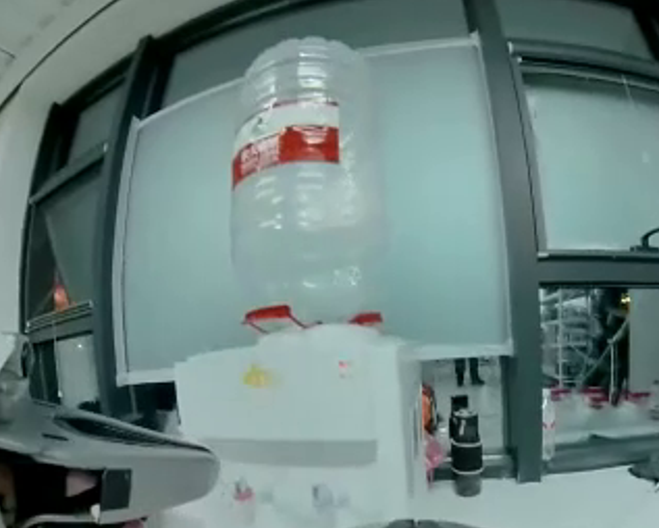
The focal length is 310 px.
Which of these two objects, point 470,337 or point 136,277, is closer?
point 470,337

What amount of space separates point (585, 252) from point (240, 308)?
3.810 ft

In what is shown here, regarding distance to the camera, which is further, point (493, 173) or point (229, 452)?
point (493, 173)

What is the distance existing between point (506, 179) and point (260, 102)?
72.1 centimetres

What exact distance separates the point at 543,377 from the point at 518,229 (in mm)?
441

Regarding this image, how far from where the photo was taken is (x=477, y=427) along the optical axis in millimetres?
683

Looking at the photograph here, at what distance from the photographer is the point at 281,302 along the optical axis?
0.423 metres

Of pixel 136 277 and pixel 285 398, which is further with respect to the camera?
pixel 136 277

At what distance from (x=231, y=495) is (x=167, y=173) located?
1.376m

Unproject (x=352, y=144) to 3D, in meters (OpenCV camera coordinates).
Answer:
(0.026, -0.164, 0.445)

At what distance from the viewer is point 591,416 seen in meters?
0.917

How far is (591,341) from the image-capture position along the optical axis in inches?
38.85

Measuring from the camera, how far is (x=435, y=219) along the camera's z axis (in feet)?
3.242

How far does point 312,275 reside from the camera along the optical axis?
16.25 inches

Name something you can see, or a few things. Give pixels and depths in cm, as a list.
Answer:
- dispenser (300, 412): 31.3 cm

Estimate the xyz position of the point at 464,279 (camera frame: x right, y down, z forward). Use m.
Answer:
(0.413, 0.034, 0.923)

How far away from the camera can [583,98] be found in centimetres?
90.9

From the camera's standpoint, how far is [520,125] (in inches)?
34.68
